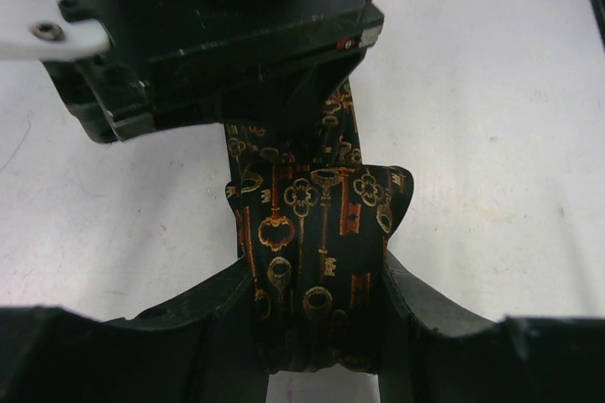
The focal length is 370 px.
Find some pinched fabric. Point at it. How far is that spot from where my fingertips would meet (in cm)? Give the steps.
Where the fingertips would meet: pixel (325, 247), depth ≈ 14.9 cm
Pinched fabric: pixel (318, 205), depth ≈ 10.5 cm
Forward = object depth − fingertip depth = 10.5 − 14.9 = -4.4 cm
Right of the fingertips ≈ 0.0 cm
Down from the fingertips ≈ -1.7 cm
Distance = √(forward² + right² + down²) = √((-4.4)² + 0.0² + (-1.7)²) = 4.7 cm
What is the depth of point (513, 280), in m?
0.184
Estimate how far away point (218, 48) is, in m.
0.091
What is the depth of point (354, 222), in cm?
10.5
